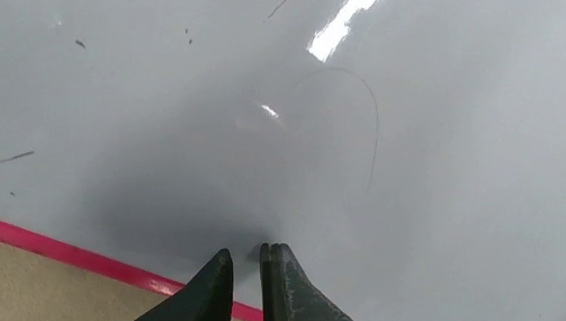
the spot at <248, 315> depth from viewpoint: 16 cm
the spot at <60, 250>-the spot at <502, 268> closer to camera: the spot at <60, 250>
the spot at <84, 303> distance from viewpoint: 15 cm
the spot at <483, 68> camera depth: 15 cm
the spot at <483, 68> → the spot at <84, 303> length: 14 cm
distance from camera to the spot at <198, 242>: 15 cm
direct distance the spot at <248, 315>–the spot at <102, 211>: 6 cm
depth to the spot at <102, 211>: 13 cm
